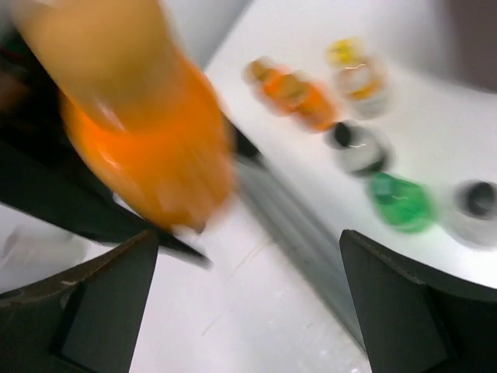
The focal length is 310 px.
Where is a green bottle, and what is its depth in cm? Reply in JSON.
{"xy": [402, 203], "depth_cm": 30.9}
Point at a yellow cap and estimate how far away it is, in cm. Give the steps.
Pixel: (344, 52)
Edge pixels: (341, 39), (346, 65)
Apparent size = √((346 - 341)² + (65 - 39)²) = 26 px
Real size ≈ 3.4 cm
Distance = focal length · real size / apparent size = 310 · 3.4 / 26 = 40.5 cm
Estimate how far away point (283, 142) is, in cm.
57.8
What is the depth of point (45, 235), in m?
0.82
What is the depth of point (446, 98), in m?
0.42
